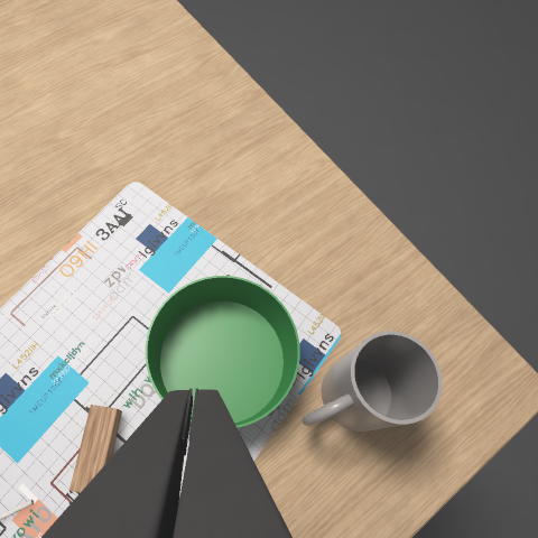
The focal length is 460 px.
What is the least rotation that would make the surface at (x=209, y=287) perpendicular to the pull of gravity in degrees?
85
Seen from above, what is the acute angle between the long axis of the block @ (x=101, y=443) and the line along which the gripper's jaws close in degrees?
81
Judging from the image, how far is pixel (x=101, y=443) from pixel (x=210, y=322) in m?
0.15
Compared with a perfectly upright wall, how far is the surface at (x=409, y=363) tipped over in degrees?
0
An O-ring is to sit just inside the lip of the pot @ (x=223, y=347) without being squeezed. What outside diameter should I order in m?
0.13
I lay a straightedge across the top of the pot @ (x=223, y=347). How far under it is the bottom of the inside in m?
0.06
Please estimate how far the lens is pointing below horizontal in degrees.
67
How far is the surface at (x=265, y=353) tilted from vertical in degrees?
90
